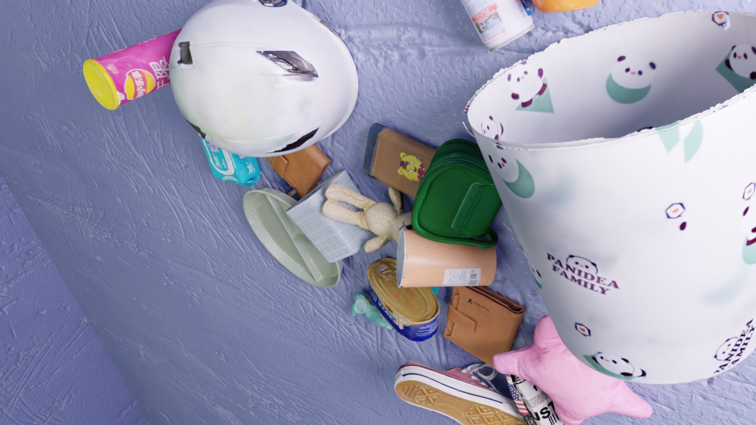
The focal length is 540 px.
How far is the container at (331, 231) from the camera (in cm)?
84.6
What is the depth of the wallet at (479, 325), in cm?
80.6
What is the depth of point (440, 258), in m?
0.675
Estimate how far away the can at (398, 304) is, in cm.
83.9
